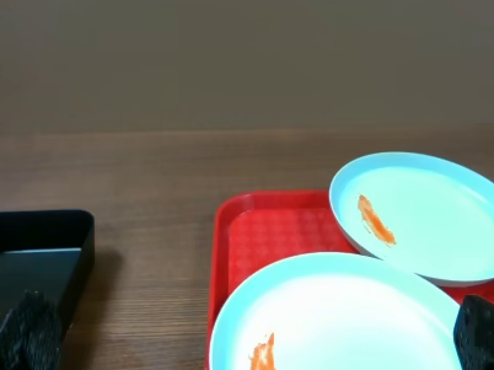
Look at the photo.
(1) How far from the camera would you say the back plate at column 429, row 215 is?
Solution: 41.1 cm.
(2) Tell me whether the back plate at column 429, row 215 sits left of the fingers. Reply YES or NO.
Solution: NO.
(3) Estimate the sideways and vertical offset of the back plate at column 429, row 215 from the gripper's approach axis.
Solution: 17.8 cm right and 14.5 cm down.
